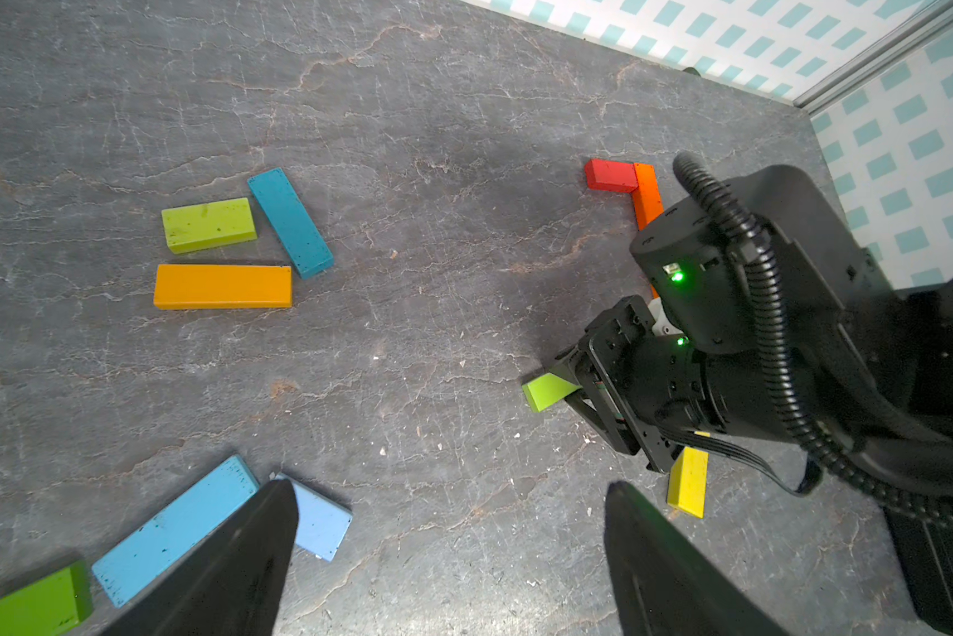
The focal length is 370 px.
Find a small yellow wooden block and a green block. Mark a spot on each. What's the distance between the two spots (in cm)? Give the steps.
Small yellow wooden block: pixel (689, 470), depth ≈ 35.3 cm
Green block: pixel (205, 225), depth ≈ 28.7 cm
Gap in the image plane ≈ 46.2 cm
Depth gap = 35.3 - 28.7 = 6.6 cm
Straight-line distance = √(gap in the image plane² + depth gap²) = √(46.2² + 6.6²) = 46.7 cm
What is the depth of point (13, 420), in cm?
23.3
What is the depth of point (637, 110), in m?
0.512
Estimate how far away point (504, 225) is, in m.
0.388
